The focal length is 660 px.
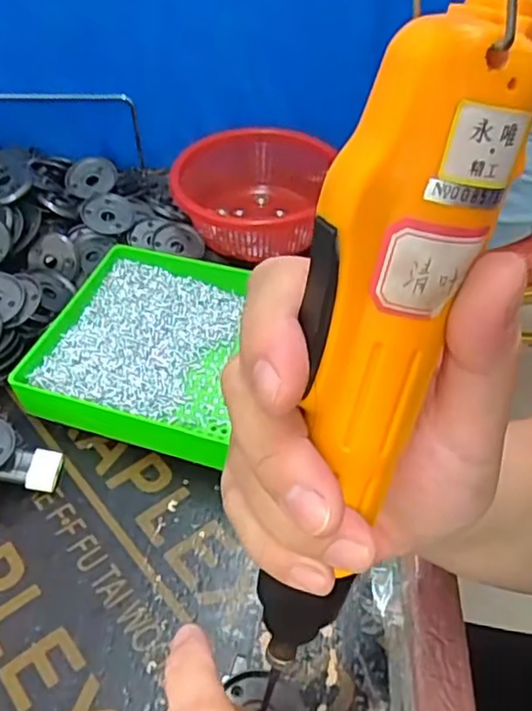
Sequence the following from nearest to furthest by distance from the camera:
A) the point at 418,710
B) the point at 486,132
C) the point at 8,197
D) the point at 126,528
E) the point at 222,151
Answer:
the point at 486,132
the point at 418,710
the point at 126,528
the point at 8,197
the point at 222,151

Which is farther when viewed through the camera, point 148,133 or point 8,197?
point 148,133

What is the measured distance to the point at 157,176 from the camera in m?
0.626

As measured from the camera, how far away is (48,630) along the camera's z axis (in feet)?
1.118

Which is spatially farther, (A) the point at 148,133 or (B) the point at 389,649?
(A) the point at 148,133

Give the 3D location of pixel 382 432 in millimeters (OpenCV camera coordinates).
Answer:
(32, 22, 186)

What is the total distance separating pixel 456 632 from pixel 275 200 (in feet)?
1.314

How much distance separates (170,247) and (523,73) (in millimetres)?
419

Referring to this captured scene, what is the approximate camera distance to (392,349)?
174 mm

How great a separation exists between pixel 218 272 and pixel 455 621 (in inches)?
10.96

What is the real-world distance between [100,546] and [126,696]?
8.4cm

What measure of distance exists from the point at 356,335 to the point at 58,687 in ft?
0.847

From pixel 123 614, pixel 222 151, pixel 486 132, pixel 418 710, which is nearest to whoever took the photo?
pixel 486 132

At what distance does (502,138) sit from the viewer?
15.2cm

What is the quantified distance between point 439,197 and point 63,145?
55.9 cm

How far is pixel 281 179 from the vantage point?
60.2 centimetres

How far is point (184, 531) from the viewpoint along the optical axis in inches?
14.99

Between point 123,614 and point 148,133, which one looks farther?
point 148,133

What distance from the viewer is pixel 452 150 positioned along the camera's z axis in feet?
0.494

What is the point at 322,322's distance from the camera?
0.571 feet

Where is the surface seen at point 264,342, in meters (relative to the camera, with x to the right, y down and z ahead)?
(0.000, -0.003, 0.175)

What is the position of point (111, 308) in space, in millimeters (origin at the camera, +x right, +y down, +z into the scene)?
(-110, -33, 471)

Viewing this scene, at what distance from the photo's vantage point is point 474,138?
0.490 ft
